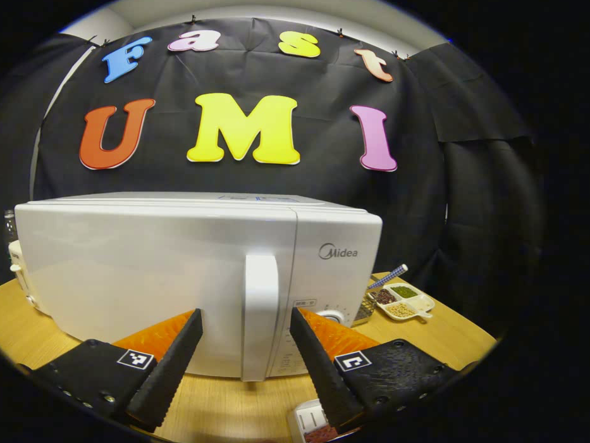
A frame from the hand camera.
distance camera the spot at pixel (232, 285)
12.2 centimeters
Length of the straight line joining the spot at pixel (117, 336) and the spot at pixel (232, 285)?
14.1 centimeters
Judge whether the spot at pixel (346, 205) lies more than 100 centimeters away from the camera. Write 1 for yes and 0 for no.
0
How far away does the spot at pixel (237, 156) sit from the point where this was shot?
53.8 centimeters
